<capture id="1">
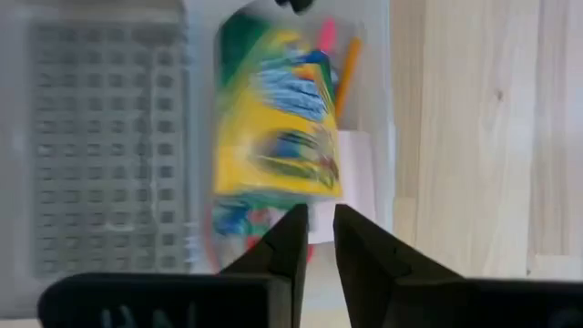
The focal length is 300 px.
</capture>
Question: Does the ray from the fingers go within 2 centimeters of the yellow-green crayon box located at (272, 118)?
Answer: no

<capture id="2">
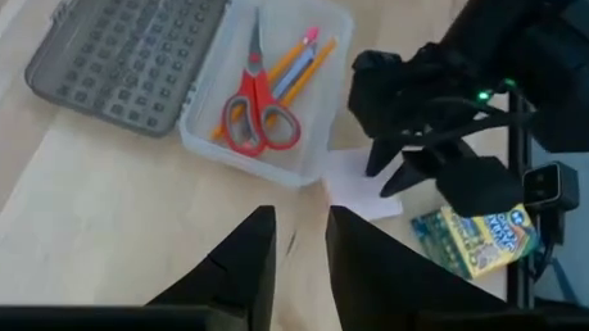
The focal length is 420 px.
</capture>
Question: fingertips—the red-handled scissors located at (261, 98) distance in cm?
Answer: 32.9

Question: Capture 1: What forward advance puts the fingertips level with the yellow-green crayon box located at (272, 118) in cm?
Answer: 7.8

